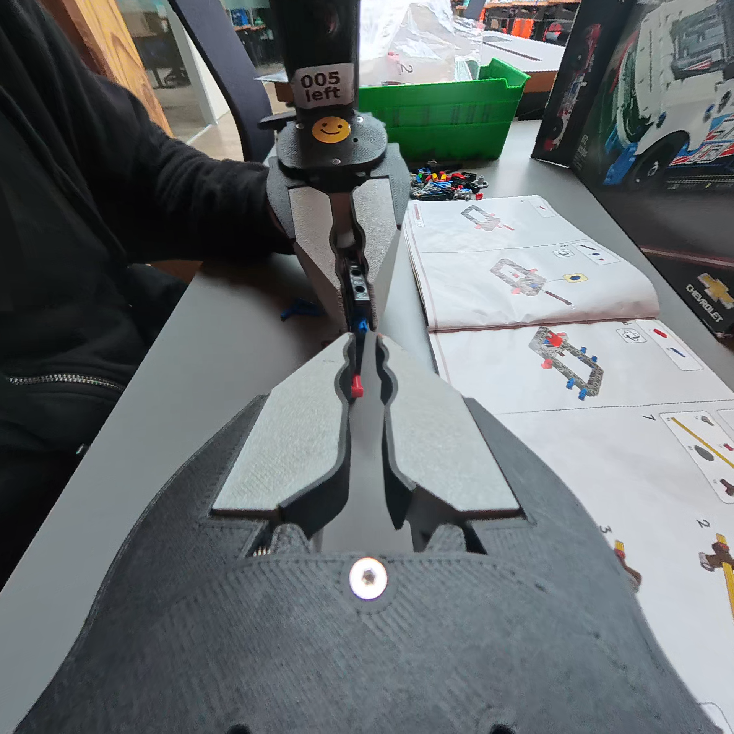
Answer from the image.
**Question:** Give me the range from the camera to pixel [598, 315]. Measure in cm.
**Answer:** 25.6

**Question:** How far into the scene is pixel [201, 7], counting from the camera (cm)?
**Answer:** 94.0

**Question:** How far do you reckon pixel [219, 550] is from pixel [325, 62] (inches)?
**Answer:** 9.5

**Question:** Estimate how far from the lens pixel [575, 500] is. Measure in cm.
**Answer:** 6.6

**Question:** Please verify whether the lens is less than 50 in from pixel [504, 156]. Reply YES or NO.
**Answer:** YES

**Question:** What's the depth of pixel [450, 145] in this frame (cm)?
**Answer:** 51.1

